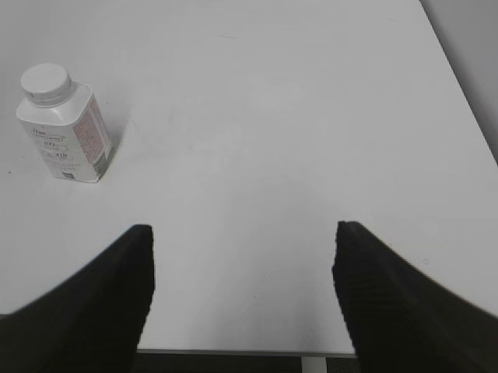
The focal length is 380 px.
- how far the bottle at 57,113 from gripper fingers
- 11.5 in in a straight line.
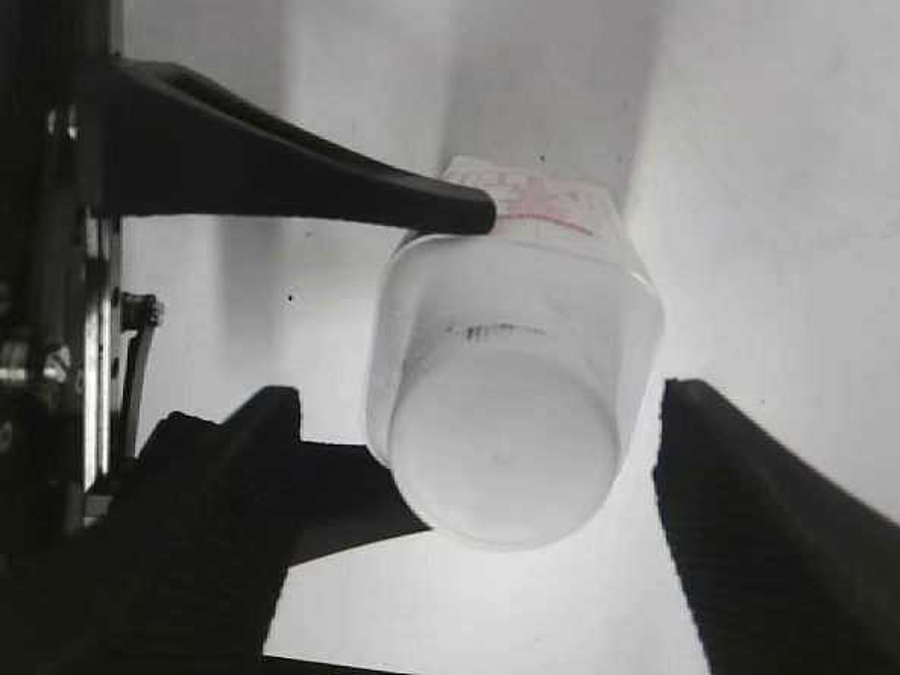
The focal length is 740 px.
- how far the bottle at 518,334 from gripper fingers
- 0.7 in in a straight line.
